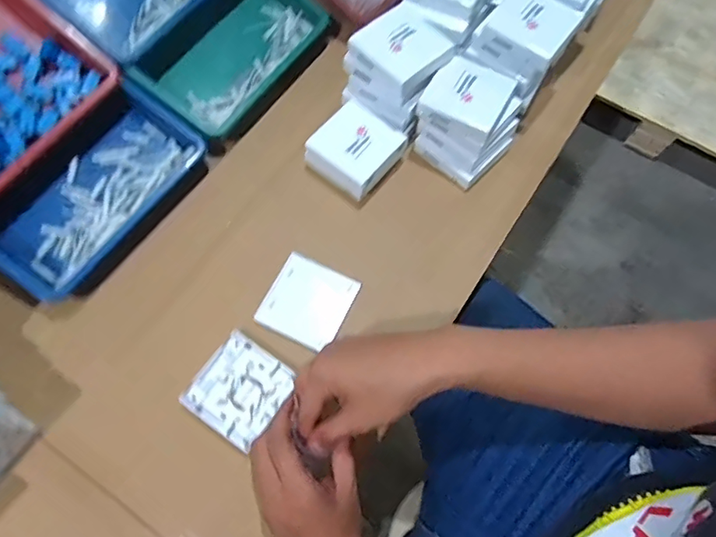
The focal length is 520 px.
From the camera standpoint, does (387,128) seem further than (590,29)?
No

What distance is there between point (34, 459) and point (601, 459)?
0.514 meters

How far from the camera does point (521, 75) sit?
60.1 centimetres

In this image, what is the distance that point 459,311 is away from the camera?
0.584 metres

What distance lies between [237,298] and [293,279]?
3.80 inches

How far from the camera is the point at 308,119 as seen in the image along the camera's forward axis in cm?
63.8

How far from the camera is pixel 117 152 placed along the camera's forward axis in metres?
0.593

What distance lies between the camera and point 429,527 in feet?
1.509

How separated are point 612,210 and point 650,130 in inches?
10.20

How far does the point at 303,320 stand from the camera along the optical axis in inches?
22.07

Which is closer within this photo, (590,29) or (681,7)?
(590,29)

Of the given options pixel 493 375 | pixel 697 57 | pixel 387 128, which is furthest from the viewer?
pixel 697 57

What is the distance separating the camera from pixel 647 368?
1.268ft

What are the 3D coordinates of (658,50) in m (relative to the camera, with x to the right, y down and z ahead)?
(0.918, -0.664, 1.567)

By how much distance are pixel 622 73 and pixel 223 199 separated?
135.9 centimetres

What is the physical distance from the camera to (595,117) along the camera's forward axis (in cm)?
150.6

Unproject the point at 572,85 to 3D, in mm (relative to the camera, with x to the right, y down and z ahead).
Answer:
(295, -251, 707)

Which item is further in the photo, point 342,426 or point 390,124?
point 390,124

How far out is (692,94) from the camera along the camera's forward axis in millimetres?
1487

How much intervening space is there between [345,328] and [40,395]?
32.0 centimetres

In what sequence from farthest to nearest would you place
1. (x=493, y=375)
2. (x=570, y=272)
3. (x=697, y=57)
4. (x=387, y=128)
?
1. (x=697, y=57)
2. (x=570, y=272)
3. (x=387, y=128)
4. (x=493, y=375)

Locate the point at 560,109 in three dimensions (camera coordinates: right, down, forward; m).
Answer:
(0.273, -0.214, 0.692)

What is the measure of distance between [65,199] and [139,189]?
0.078 meters
